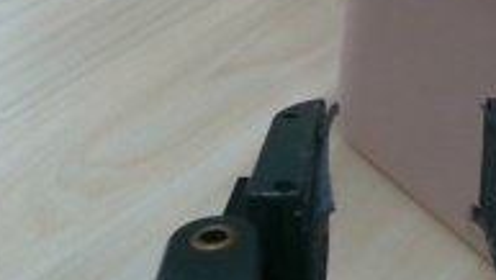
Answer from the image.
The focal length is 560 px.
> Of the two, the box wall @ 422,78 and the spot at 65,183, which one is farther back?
spot at 65,183
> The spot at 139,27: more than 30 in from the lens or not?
Nope.
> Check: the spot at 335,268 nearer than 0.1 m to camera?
Nope.
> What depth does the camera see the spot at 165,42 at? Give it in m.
0.299
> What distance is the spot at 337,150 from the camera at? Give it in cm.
25.7
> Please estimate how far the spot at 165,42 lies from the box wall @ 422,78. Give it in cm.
15.7
